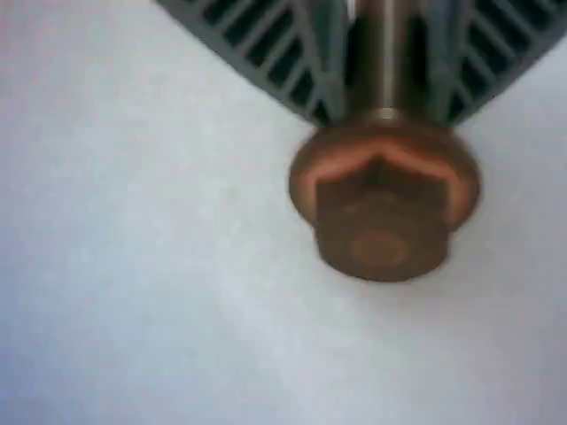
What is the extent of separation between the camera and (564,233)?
11.4 cm

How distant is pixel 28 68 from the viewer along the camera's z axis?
0.260 ft

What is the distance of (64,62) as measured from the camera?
79 millimetres

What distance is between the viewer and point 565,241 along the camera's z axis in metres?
0.12

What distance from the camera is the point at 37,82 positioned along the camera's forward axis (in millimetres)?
81
